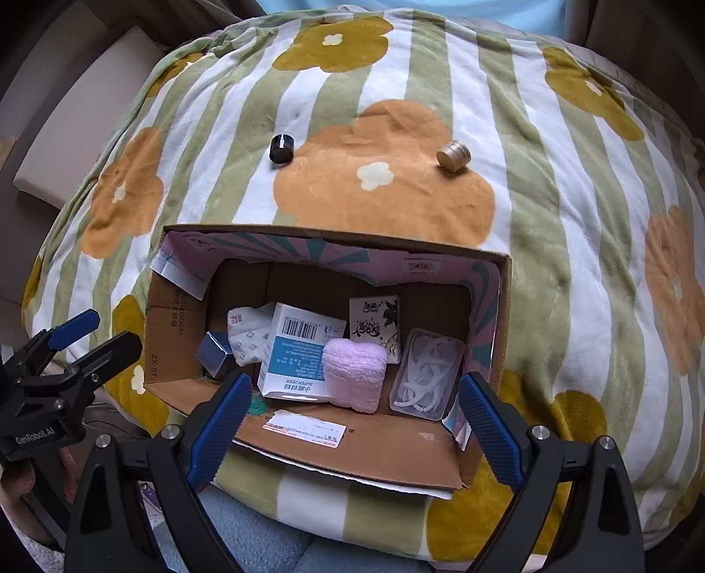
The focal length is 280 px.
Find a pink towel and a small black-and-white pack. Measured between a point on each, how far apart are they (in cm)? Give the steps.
Pink towel: pixel (354, 374), depth ≈ 19.1 cm
Small black-and-white pack: pixel (374, 321), depth ≈ 22.9 cm
Difference across the image ≈ 3.8 cm
Depth difference = 22.9 - 19.1 = 3.8 cm
Total distance = √(difference across the image² + depth difference²) = √(3.8² + 3.8²) = 5.4 cm
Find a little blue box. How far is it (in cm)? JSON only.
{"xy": [215, 352], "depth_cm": 24.0}
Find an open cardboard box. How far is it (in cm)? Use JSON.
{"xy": [352, 444], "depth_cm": 16.0}
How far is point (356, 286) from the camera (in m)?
0.250
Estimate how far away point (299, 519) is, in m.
0.176
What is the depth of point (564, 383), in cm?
18.0
